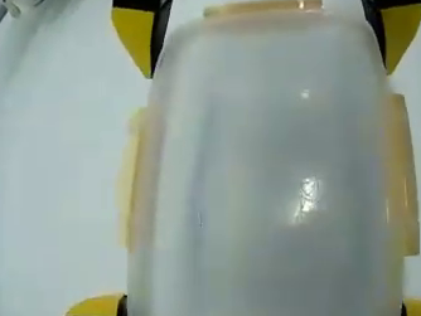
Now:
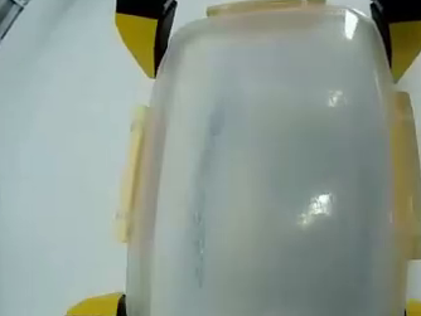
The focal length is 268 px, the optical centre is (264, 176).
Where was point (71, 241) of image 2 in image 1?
out of view
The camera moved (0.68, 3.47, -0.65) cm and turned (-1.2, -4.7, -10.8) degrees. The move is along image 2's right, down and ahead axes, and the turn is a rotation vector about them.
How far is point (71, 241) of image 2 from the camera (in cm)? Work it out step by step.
Match in image 1: out of view, so can't triangulate
Depth by eye ≈ 18.8 cm
